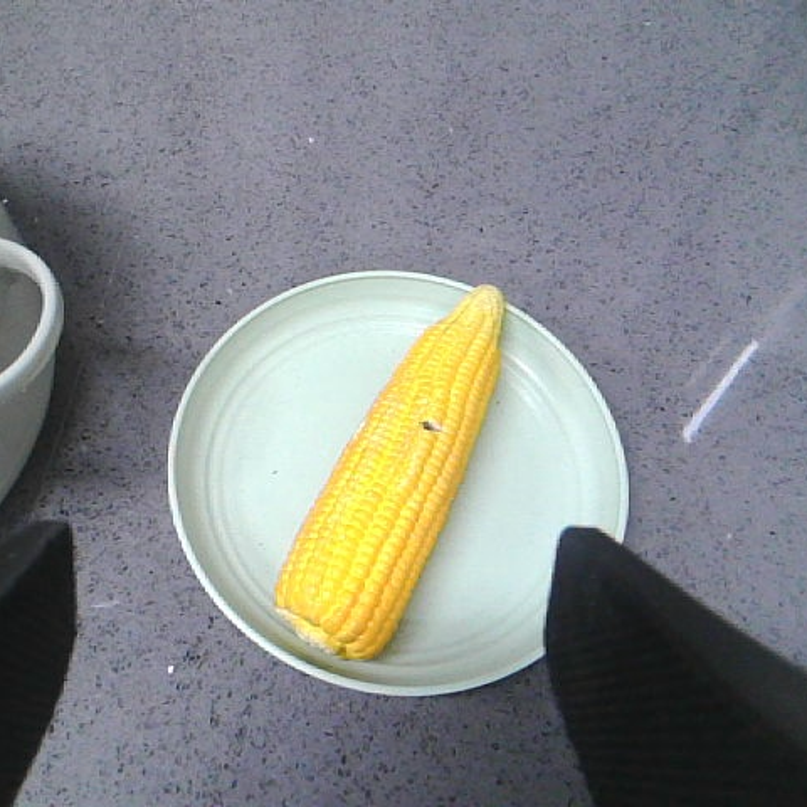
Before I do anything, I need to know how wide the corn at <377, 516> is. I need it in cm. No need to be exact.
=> Approximately 5 cm.
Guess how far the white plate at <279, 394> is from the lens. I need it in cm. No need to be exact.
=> Approximately 39 cm.
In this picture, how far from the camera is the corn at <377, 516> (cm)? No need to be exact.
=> Approximately 32 cm.
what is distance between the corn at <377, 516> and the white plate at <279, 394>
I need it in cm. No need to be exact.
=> Approximately 10 cm.
